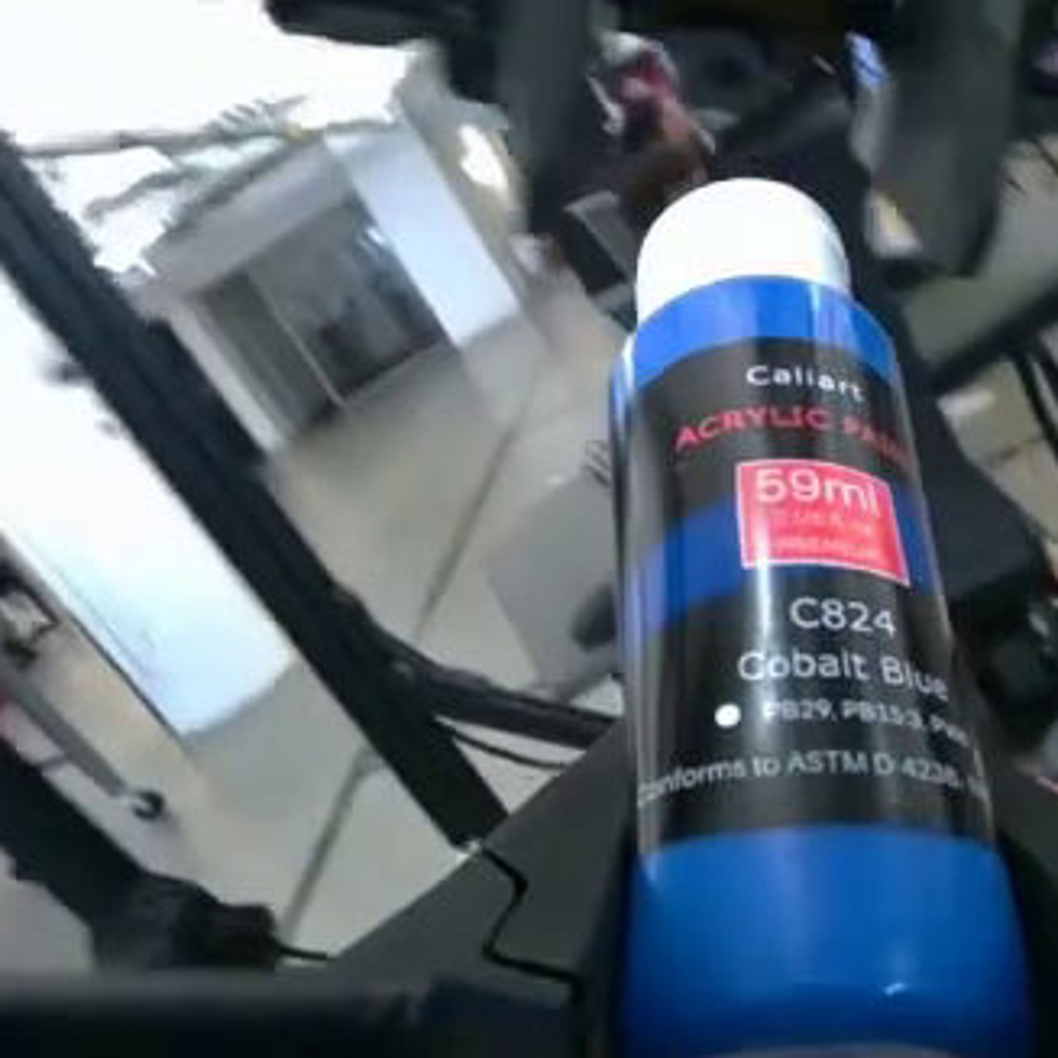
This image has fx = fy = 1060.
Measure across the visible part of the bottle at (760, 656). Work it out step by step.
Physical size ≈ 2.9 cm
Opposite edges: (623, 659), (956, 654)
Apparent size = √((956 − 623)² + (659 − 654)²) = 333 px
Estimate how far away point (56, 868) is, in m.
0.70
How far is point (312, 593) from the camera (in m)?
0.62
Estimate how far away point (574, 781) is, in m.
0.09
